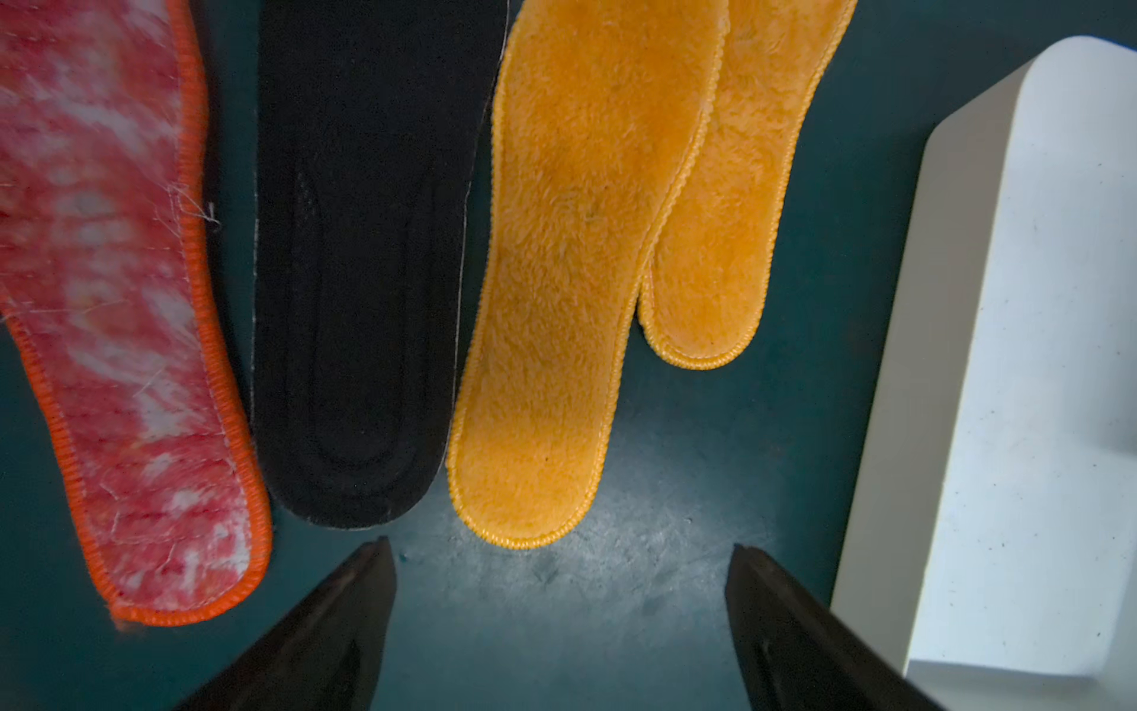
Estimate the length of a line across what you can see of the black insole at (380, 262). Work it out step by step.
Actual size ≈ 6.8 cm
Endpoints: (256, 260), (461, 264)
Size in the image = √((461 − 256)² + (264 − 260)²) = 205 px
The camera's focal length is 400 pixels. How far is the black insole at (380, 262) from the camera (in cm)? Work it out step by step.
Depth = focal length × actual size / size in the image = 400 × 6.8 / 205 = 13.3 cm
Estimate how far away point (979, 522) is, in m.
0.192
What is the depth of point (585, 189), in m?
0.145
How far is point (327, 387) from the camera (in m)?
0.138
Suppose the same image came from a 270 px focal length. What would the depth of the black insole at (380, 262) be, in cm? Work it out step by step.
Depth = focal length × actual size / size in the image = 270 × 6.8 / 205 = 9.0 cm
